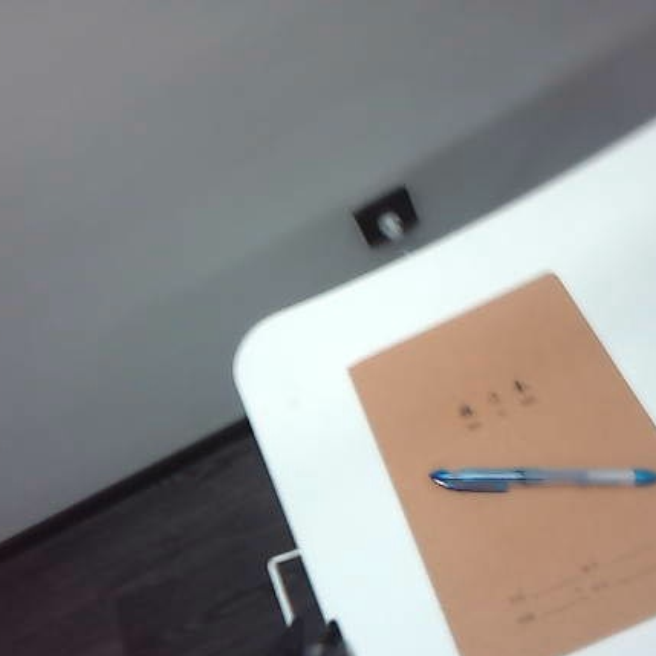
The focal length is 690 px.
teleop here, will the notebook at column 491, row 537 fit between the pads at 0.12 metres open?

No.

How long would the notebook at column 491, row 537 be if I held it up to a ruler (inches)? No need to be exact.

10 inches.

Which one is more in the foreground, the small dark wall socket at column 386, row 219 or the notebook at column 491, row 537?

The notebook.

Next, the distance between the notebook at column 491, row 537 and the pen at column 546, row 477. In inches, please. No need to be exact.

2 inches.

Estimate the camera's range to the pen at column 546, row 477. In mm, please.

461 millimetres.

